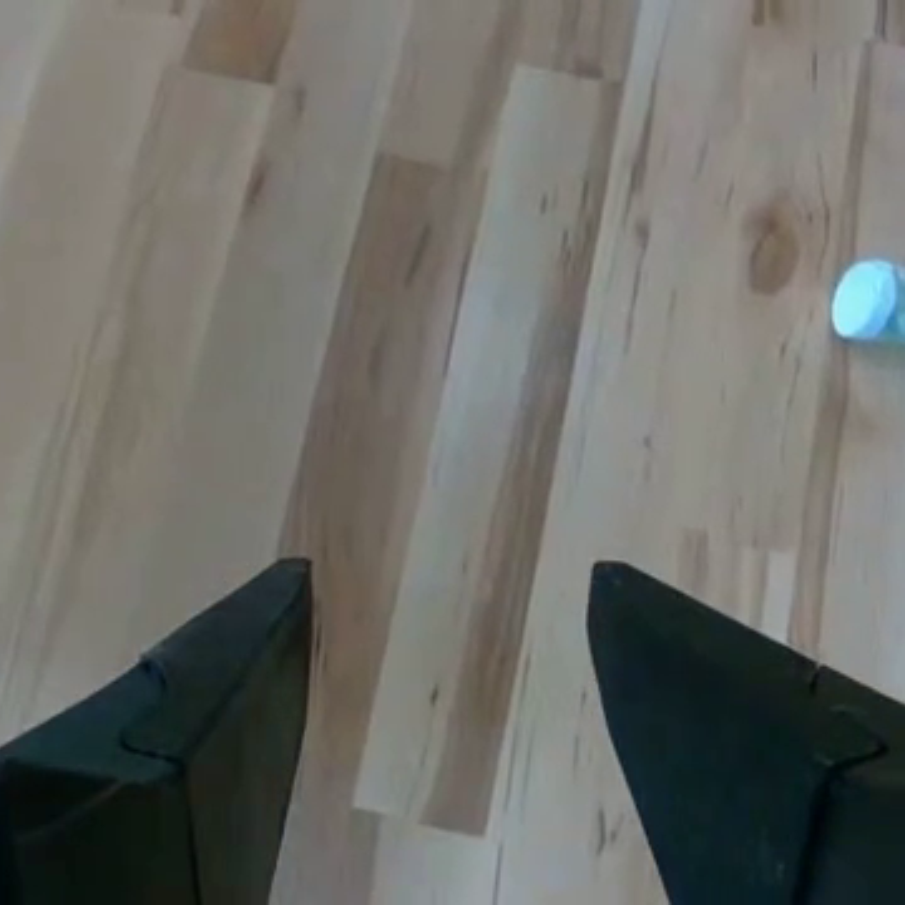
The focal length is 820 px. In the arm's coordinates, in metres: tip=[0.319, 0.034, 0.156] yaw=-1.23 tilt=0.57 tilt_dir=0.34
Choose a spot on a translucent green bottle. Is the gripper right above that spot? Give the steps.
Translucent green bottle: at (903, 305)
Where the gripper would land: (426, 627)
Error right in the image ≈ 0.163 m
Error up in the image ≈ 0.106 m
Image right, in the arm's axes = (cos(yaw), sin(yaw)) = (cos(-1.23), sin(-1.23)) = (0.334, -0.942)
Image up, in the arm's axes = (-sin(yaw), cos(yaw)) = (0.942, 0.334)
Move = error right × image right + error up × image up = 0.163 × (0.334, -0.942) + 0.106 × (0.942, 0.334) = (0.154, -0.118) m
New position = tip + move = (0.319, 0.034) + (0.154, -0.118) = (0.473, -0.084) m
Distance to move = √(0.154² + (-0.118)²) = 0.194 m
Lined up (within 0.02 m)? 0.194 ≥ 0.02, so no
